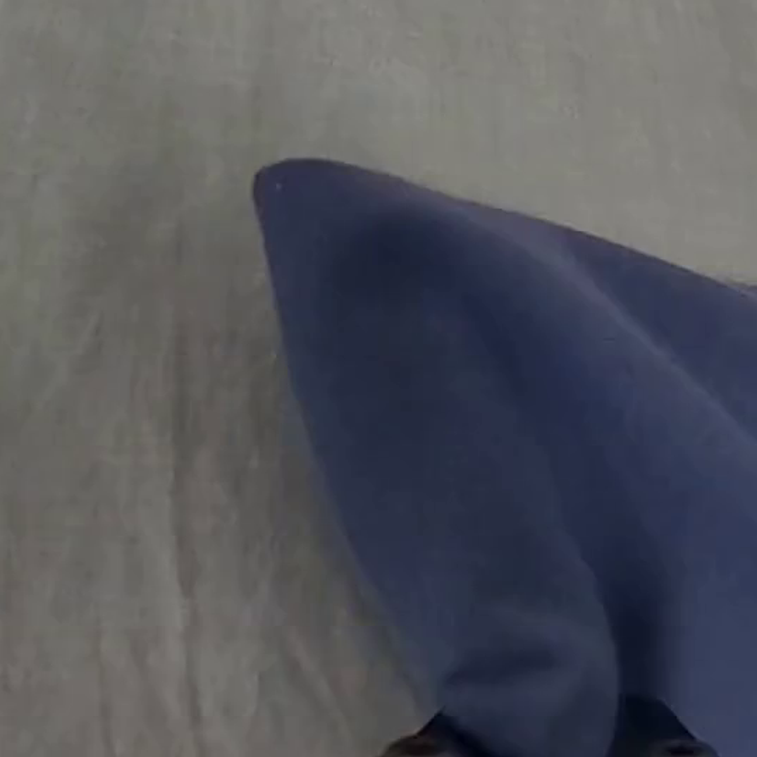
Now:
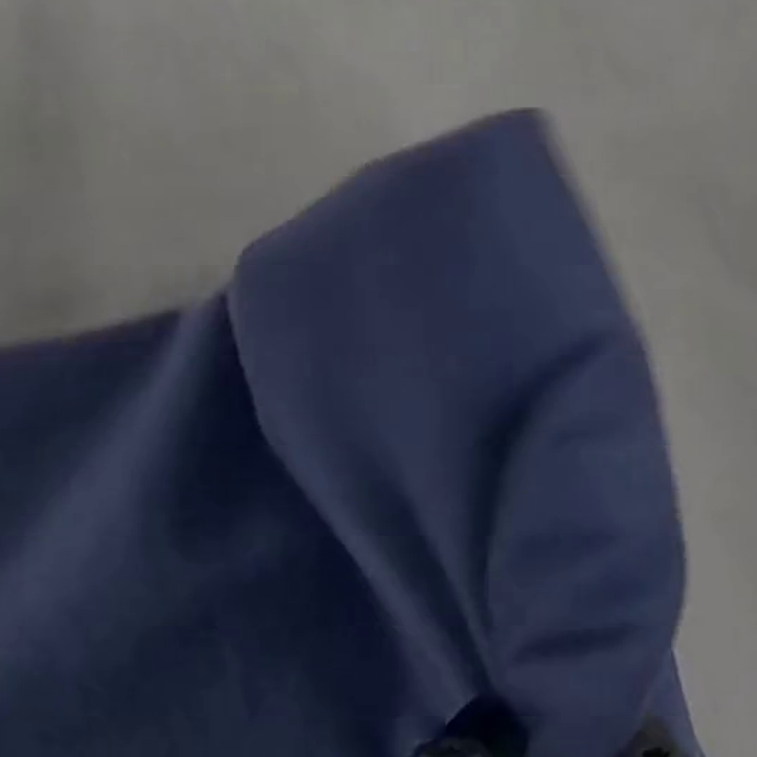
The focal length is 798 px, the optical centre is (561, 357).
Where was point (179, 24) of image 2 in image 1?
out of view
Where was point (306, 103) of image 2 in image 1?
out of view
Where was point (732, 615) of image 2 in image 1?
out of view
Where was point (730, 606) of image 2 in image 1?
out of view
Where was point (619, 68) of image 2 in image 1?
out of view
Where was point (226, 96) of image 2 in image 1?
out of view
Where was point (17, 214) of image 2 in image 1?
[755, 171]
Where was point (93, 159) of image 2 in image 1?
out of view
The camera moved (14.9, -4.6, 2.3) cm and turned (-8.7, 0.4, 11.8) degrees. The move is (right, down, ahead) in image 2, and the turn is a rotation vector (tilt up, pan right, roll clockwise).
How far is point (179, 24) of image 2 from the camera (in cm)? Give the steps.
Same point in image 1: out of view, so can't triangulate
Estimated depth ≈ 17.3 cm
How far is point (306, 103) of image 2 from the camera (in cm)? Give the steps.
Same point in image 1: out of view, so can't triangulate
Estimated depth ≈ 18.0 cm
